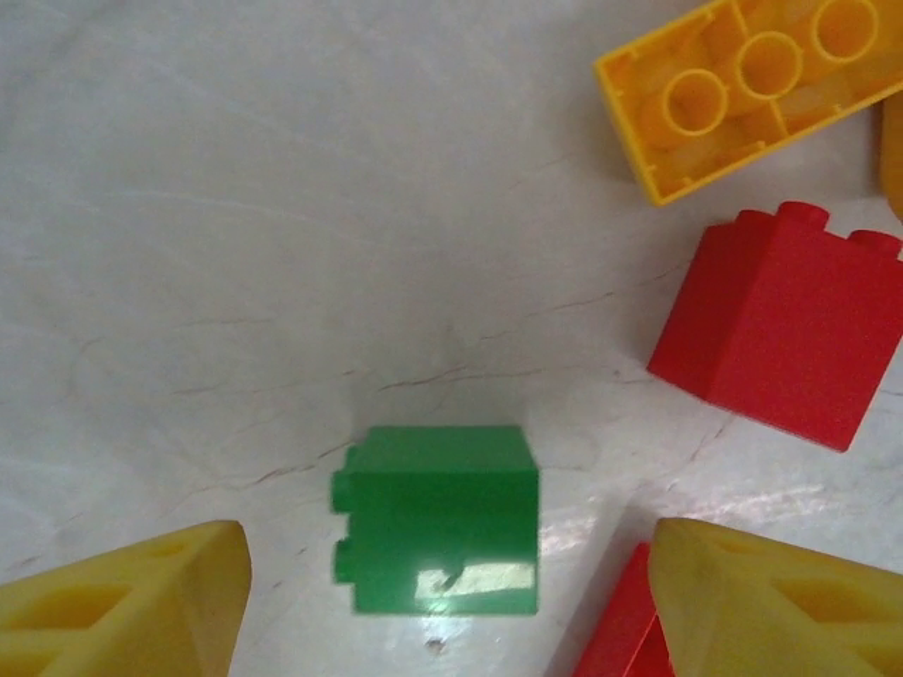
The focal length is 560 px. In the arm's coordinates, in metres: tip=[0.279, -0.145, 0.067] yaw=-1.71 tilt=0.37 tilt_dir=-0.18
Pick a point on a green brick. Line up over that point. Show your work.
Green brick: at (440, 521)
Where the gripper would land: (446, 510)
Offset right in the image ≈ -0.002 m
Offset up in the image ≈ -0.002 m
Image right, in the arm's axes = (cos(yaw), sin(yaw)) = (cos(-1.71), sin(-1.71)) = (-0.139, -0.990)
Image up, in the arm's axes = (-sin(yaw), cos(yaw)) = (0.990, -0.139)
Move = offset right × image right + offset up × image up = -0.002 × (-0.139, -0.990) + (-0.002) × (0.990, -0.139) = (-0.002, 0.002) m
Target = tip + move = (0.279, -0.145) + (-0.002, 0.002) = (0.277, -0.143) m
Length of the move = √((-0.002)² + 0.002²) = 0.003 m
Lined up to begin with (within 0.02 m)? 0.003 < 0.02, so yes
